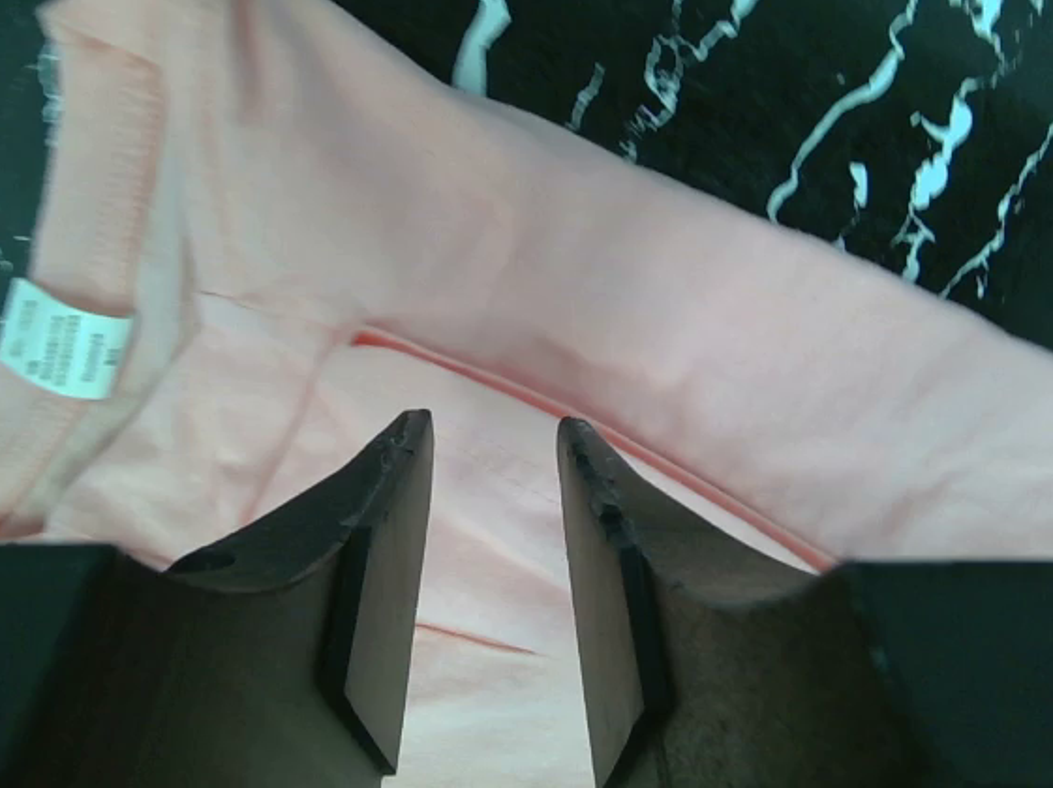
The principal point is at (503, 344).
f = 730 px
Input: Report the vector from the camera to the white label as three numbers in cm, with axes x forward, y right, z up.
Output: 20.1, -12.2, -0.1
